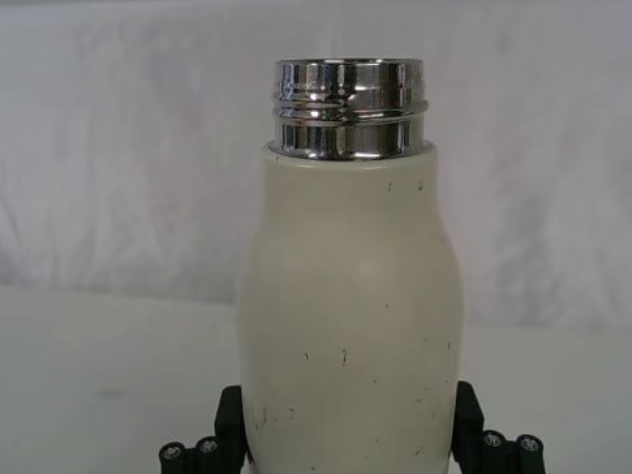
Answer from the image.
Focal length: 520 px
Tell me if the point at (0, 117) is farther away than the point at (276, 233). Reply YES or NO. YES.
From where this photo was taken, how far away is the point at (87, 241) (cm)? Approx. 63.1 cm.
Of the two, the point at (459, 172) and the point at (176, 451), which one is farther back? The point at (459, 172).
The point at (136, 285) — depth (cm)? Approx. 63.6 cm.
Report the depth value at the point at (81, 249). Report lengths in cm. Approx. 63.7 cm.
